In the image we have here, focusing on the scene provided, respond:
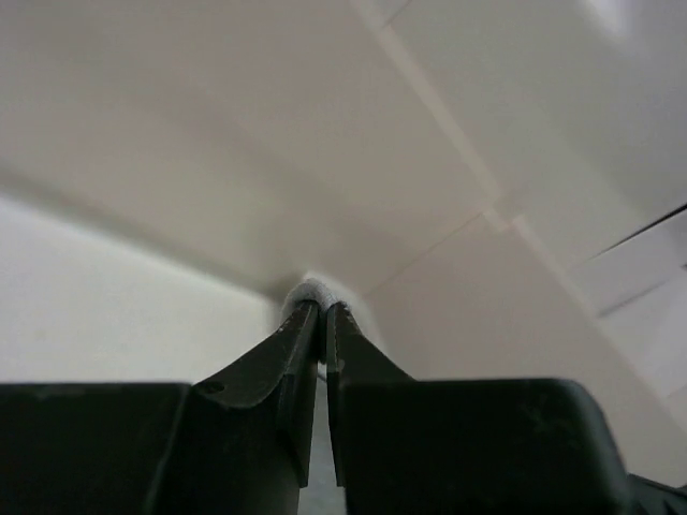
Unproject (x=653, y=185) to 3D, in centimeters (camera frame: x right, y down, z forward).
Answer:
(86.7, -21.4, 112.9)

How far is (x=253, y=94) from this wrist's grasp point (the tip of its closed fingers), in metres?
0.541

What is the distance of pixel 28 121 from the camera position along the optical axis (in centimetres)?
54.3

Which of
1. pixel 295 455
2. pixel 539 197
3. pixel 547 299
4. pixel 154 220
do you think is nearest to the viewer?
pixel 295 455

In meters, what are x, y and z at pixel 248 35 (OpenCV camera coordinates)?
(-0.114, -0.298, 0.543)

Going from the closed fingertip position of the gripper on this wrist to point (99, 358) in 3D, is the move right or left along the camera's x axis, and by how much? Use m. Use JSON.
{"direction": "left", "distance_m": 0.309}

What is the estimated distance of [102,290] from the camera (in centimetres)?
62.1

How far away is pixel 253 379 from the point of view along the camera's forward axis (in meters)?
0.079

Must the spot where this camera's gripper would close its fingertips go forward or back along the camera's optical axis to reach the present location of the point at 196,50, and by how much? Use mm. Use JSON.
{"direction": "forward", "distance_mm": 388}

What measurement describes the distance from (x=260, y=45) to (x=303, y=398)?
0.572m

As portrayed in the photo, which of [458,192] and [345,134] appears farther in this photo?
[458,192]

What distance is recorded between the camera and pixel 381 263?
1046 millimetres

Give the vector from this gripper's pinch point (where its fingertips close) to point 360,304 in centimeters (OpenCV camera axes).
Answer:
(7.0, 9.2, 96.6)

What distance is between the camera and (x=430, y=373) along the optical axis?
96.1cm

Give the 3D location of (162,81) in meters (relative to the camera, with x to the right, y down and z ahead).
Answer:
(-0.231, -0.244, 0.554)

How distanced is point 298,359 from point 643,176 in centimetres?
130.1

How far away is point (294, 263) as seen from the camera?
0.941 meters

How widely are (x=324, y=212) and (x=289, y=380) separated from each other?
0.778m

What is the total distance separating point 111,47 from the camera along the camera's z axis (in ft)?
1.660

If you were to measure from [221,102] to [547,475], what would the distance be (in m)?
0.649

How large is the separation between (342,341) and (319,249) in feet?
2.725

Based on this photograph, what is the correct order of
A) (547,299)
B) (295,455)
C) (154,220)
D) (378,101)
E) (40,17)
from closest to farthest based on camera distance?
1. (295,455)
2. (40,17)
3. (378,101)
4. (154,220)
5. (547,299)

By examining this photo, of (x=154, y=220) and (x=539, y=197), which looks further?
(x=539, y=197)

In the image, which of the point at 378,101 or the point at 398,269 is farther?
the point at 398,269

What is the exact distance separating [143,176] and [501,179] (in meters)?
0.729

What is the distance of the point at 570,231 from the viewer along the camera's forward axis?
1192 millimetres

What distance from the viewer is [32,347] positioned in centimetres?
49.5
